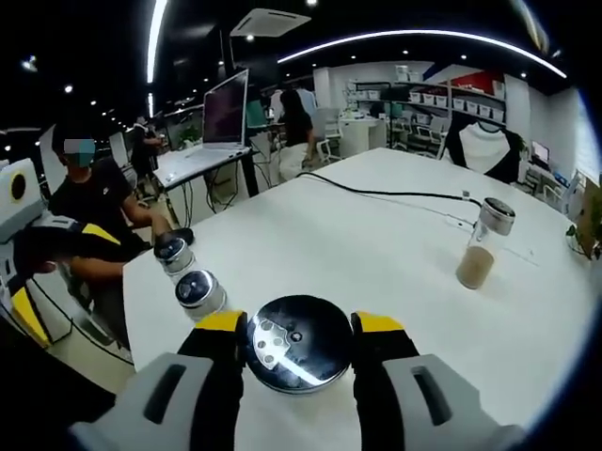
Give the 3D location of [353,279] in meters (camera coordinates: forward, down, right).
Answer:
(0.256, 0.075, 0.074)

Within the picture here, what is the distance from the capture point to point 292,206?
45.8cm

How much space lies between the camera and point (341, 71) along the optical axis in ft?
14.384

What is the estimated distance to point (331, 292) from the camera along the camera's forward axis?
0.243 metres

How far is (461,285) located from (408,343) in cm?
23.8

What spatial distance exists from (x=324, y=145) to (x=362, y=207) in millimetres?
1945

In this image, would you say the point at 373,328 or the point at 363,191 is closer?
the point at 373,328

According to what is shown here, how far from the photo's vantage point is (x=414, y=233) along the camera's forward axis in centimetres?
32.2

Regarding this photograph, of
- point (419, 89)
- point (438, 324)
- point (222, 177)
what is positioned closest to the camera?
point (438, 324)

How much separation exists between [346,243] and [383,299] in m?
0.122

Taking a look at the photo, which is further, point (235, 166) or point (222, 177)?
point (222, 177)

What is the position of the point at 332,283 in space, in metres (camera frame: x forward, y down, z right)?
(0.255, 0.079, 0.045)

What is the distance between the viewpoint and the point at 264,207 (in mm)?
468

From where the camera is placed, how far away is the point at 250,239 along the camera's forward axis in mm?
362

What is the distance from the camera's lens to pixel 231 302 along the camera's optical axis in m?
0.241

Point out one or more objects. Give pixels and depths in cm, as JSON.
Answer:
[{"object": "seasoning bottle", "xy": [293, 342], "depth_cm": 8.4}]

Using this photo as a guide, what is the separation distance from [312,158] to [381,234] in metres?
1.935

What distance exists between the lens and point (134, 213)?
0.648 m
